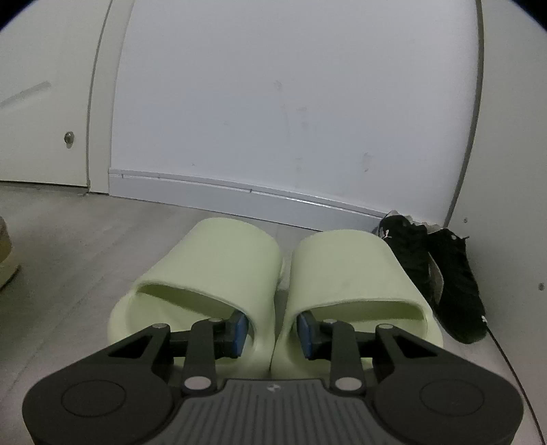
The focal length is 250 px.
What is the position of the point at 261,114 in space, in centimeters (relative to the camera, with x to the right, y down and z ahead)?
(-2.9, -22.7, 40.4)

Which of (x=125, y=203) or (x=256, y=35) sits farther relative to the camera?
(x=125, y=203)

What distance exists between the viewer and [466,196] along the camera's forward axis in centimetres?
39.1

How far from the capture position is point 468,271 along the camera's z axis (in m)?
0.273

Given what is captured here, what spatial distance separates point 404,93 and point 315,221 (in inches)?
11.71

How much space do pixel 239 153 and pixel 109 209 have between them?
28.2 cm

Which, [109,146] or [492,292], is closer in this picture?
[492,292]

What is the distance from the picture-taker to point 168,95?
0.395 m

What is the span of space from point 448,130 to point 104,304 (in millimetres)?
602

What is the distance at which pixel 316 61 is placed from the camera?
352 mm

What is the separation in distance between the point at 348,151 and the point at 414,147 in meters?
0.130

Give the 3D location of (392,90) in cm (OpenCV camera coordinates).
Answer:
(20.2, -27.1, 35.8)

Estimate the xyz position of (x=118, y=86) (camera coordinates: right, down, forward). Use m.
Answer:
(-0.336, -0.333, 0.383)

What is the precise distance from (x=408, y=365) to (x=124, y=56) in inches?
24.86

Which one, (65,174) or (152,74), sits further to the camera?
(65,174)

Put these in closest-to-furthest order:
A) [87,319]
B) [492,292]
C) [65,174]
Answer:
[87,319] < [492,292] < [65,174]

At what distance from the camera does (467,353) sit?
0.774 ft

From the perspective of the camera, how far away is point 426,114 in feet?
1.200

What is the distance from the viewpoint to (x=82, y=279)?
245 mm

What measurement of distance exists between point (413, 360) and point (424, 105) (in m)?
0.472

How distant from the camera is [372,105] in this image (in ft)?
1.233

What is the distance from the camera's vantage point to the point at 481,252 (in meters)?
0.333

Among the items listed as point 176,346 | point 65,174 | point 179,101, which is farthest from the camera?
point 65,174
